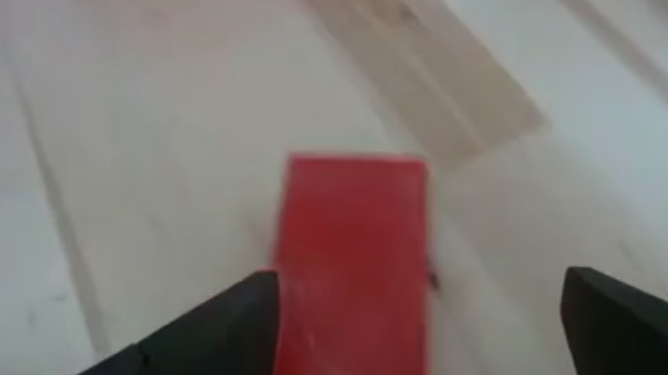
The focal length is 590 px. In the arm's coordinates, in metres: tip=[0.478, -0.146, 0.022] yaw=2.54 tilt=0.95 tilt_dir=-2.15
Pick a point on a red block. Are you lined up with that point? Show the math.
Red block: at (349, 292)
Spot straight below the gripper: (427, 327)
Offset right in the picture ≈ -0.016 m
Offset up in the picture ≈ 0.008 m
Picture right, in the arm's axes = (cos(yaw), sin(yaw)) = (cos(2.54), sin(2.54)) = (-0.824, 0.566)
Picture up, in the arm's axes = (-sin(yaw), cos(yaw)) = (-0.566, -0.824)
Move = offset right · picture right + offset up · picture up = -0.016 · (-0.824, 0.566) + 0.008 · (-0.566, -0.824) = (0.009, -0.016) m
Target = tip + move = (0.478, -0.146) + (0.009, -0.016) = (0.487, -0.162) m
Distance to move = √(0.009² + (-0.016)²) = 0.018 m
Lined up (within 0.02 m)? 0.018 < 0.02, so yes
